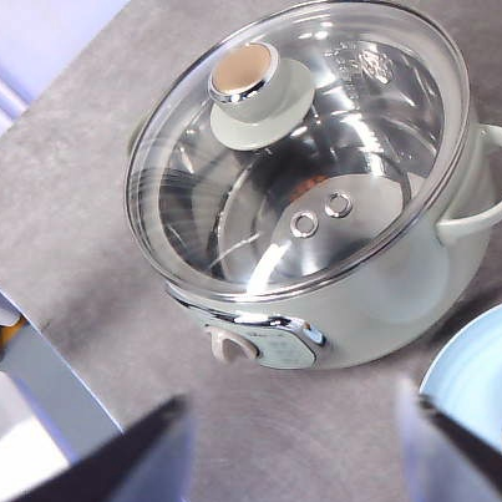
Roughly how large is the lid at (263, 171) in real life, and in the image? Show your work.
True size ≈ 23.3 cm
Edges: (147, 253), (450, 41)
Size in the image = √((450 - 147)² + (253 - 41)²) = 370 px
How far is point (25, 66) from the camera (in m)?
1.324
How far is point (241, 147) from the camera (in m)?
0.335
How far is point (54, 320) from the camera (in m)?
0.566
